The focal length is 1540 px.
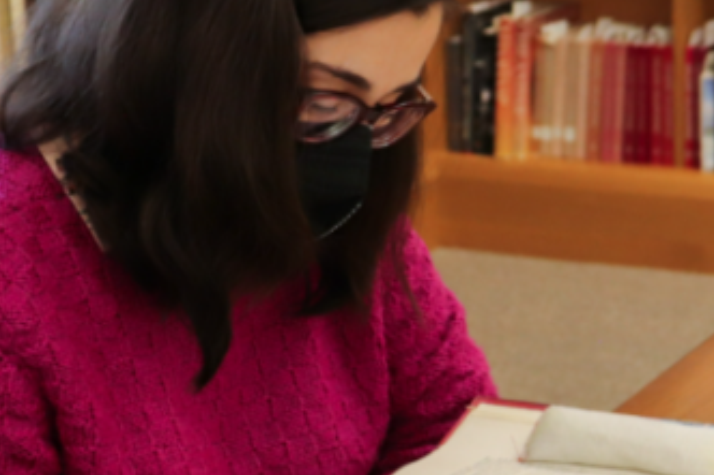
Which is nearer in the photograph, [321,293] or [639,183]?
[321,293]

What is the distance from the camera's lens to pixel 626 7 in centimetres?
373

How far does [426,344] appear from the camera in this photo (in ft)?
4.11

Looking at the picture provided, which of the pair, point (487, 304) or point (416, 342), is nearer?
point (416, 342)

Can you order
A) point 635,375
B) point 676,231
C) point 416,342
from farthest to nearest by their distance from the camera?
point 676,231 > point 635,375 > point 416,342

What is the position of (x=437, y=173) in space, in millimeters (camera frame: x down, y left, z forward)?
(-151, -188, 3594)

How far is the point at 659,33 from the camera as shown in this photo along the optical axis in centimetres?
354

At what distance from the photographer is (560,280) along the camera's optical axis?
351 cm

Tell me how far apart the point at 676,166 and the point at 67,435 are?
271 centimetres

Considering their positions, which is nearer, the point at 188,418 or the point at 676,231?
the point at 188,418

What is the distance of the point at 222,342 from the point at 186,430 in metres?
0.08

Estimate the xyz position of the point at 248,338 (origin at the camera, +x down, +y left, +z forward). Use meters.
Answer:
(0.07, 0.08, 1.13)

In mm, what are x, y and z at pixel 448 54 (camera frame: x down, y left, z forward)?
(-439, -219, 3692)

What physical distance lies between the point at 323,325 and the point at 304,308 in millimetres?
47

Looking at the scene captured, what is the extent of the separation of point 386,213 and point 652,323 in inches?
84.5

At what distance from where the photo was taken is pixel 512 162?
3656 millimetres

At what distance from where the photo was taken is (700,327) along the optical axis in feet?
10.4

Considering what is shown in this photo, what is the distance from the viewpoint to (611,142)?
358cm

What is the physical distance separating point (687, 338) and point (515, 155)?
74cm

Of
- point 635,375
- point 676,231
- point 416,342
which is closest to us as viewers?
point 416,342

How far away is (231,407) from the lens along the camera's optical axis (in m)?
1.10

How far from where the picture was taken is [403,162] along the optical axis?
46.2 inches

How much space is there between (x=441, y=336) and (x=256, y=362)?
0.20 meters
